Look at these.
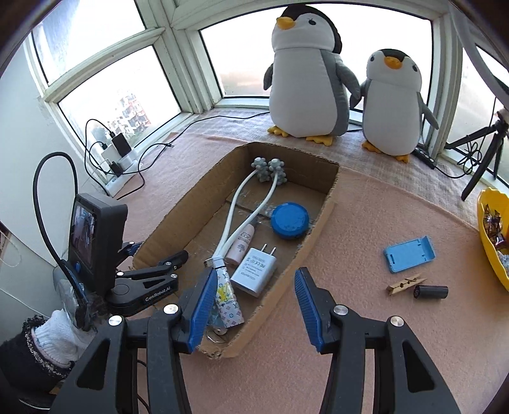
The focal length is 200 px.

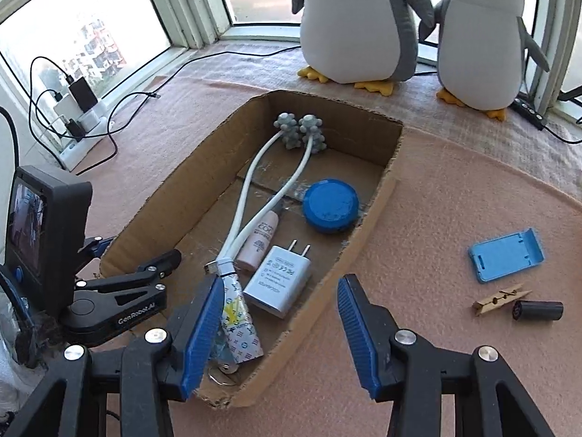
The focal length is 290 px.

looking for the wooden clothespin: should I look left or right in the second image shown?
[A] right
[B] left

[A]

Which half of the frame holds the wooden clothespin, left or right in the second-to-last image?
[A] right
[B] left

[A]

